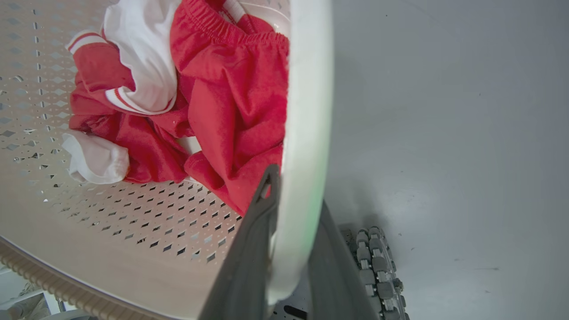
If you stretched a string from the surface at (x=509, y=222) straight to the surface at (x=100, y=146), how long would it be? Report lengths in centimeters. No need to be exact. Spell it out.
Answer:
sixty-four centimetres
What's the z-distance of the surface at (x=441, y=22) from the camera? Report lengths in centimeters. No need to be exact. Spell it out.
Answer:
thirty-four centimetres
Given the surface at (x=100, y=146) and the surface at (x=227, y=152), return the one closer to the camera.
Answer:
the surface at (x=227, y=152)
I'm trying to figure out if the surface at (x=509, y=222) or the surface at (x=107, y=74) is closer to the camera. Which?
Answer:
the surface at (x=107, y=74)
